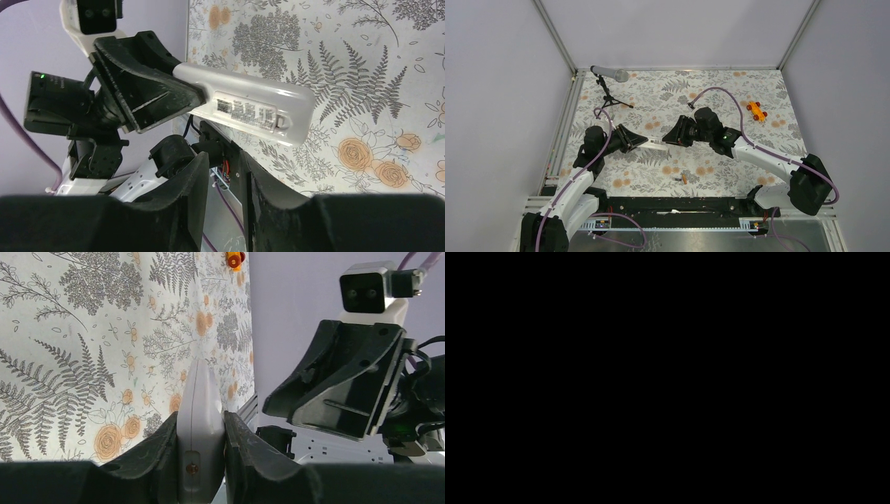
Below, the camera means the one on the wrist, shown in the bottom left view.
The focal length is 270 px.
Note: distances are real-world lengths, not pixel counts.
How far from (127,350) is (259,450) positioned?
0.263 meters

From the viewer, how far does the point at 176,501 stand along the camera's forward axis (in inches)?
4.18

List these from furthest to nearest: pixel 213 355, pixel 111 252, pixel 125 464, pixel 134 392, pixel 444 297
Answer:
pixel 444 297
pixel 213 355
pixel 134 392
pixel 111 252
pixel 125 464

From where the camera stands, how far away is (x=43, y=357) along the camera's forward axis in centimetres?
21.5

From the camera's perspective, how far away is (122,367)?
0.306 m

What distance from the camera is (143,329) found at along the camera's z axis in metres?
0.341

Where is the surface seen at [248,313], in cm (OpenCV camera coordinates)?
(7.8, -19.5, 80.8)

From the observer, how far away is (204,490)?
0.109m

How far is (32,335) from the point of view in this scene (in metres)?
0.207

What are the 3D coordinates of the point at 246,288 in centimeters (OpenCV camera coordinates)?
(6.9, -26.2, 78.6)

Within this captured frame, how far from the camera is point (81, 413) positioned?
252 millimetres

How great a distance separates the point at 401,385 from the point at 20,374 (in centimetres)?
35.1

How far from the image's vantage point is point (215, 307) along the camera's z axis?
567 millimetres

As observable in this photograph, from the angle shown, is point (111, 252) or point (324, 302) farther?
point (324, 302)

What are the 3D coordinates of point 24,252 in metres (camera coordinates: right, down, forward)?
(-0.156, -0.099, 0.202)

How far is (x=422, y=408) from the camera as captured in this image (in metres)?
0.307

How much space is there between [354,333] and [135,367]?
0.245 m

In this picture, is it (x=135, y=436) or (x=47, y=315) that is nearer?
(x=47, y=315)

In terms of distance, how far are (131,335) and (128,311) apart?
2.7 centimetres

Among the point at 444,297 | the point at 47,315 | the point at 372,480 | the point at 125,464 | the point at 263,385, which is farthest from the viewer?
the point at 263,385

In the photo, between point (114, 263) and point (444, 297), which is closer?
point (114, 263)

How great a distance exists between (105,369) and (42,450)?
99 mm

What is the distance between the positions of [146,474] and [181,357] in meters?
0.380
